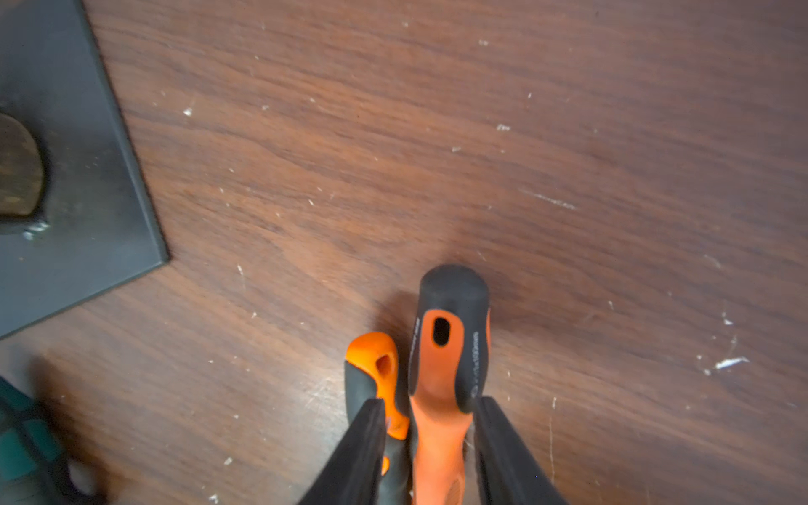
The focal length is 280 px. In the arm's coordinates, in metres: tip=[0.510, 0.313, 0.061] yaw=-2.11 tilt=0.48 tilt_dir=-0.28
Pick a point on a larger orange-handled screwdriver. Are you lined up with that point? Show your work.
Larger orange-handled screwdriver: at (442, 375)
Going straight down, the gripper lands at: (433, 406)
Offset right in the picture ≈ 0.003 m
Offset up in the picture ≈ 0.011 m
Picture right, in the arm's axes = (cos(yaw), sin(yaw)) = (cos(-2.11), sin(-2.11)) = (-0.513, -0.858)
Picture up, in the arm's axes = (-sin(yaw), cos(yaw)) = (0.858, -0.513)
Move = offset right × picture right + offset up × picture up = 0.003 × (-0.513, -0.858) + 0.011 × (0.858, -0.513) = (0.008, -0.008) m
New position = tip + move = (0.510, 0.313) + (0.008, -0.008) = (0.518, 0.305) m
Length of the move = √(0.008² + (-0.008)²) = 0.011 m
Lined up (within 0.02 m)? 0.011 < 0.02, so yes
